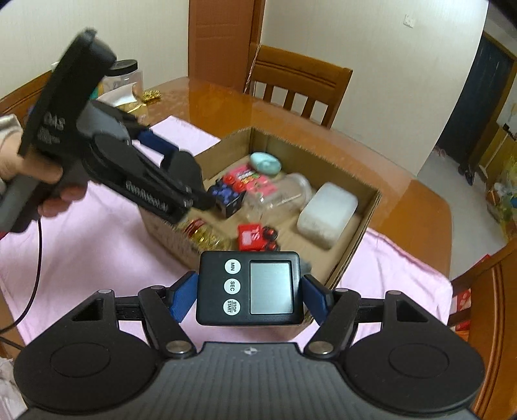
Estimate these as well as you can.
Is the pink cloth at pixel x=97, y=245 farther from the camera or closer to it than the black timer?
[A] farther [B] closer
A

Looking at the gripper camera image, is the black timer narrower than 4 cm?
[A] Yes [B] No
B

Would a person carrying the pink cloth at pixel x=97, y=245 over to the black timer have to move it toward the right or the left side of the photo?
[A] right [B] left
A

